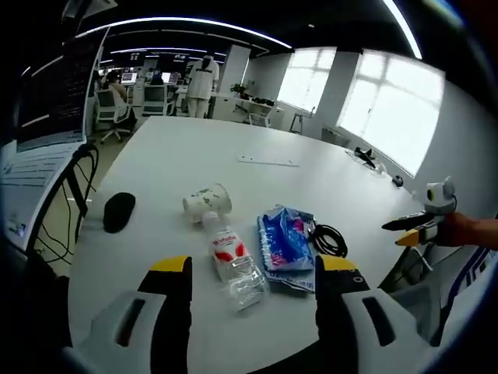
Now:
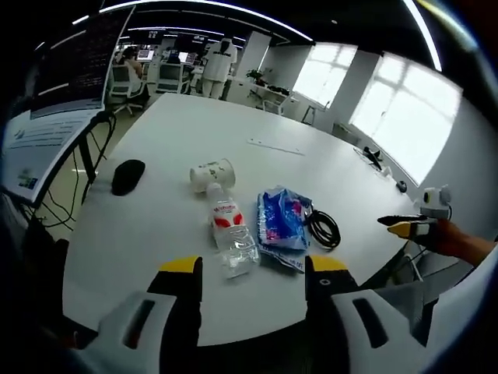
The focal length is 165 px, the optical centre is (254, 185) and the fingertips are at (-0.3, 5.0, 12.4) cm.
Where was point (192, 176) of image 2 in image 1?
[186, 206]
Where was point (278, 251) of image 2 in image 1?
[286, 275]
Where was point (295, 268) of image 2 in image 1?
[305, 290]
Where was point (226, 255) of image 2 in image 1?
[233, 289]
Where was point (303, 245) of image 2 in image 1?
[311, 264]
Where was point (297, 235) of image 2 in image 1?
[304, 256]
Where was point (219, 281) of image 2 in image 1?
[229, 314]
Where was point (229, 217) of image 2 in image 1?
[230, 250]
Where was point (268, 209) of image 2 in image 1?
[270, 231]
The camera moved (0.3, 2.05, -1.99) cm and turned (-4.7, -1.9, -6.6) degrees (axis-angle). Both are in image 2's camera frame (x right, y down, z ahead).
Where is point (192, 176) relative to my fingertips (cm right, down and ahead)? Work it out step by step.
Match in image 1: (186, 206)
Lens distortion: small
With the camera's turn undone = (186, 206) rotated by (4.7, 1.9, 6.6) degrees = (191, 185)
Disparity in y = 185 − 176 = 9 px, too small to triangulate
Depth by eye ≈ 32.5 cm
Right of the camera ≈ -12.9 cm
Down from the camera ≈ -2.0 cm
Offset = (right, down, depth) − fingertips = (-12.9, -2.0, 32.5) − (-0.3, 5.0, 12.4) = (-12.6, -7.0, 20.1) cm
Would closing now pinch that exact spot? no
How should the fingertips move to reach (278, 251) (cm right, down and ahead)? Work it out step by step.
Match in image 1: (286, 275)
Lens distortion: too large to triangulate
Depth by eye ≈ 28.2 cm
Right of the camera ≈ 4.3 cm
Down from the camera ≈ 11.9 cm
Offset = (right, down, depth) − fingertips = (4.3, 11.9, 28.2) − (-0.3, 5.0, 12.4) = (4.6, 6.9, 15.8) cm
Would closing now pinch that exact spot? no
